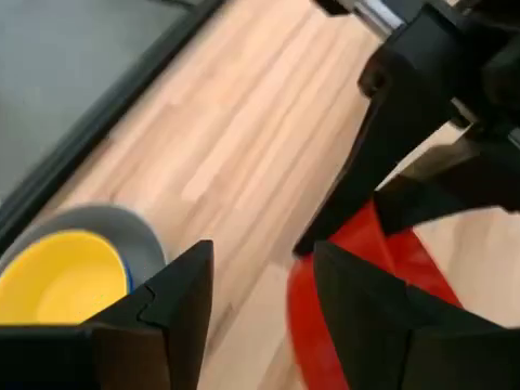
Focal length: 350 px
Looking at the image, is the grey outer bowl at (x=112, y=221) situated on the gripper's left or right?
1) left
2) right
1)

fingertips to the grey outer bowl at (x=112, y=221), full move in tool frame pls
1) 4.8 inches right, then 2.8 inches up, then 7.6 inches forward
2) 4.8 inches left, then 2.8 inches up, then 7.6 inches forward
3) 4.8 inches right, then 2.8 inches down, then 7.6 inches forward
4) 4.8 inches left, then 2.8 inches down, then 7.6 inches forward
4)

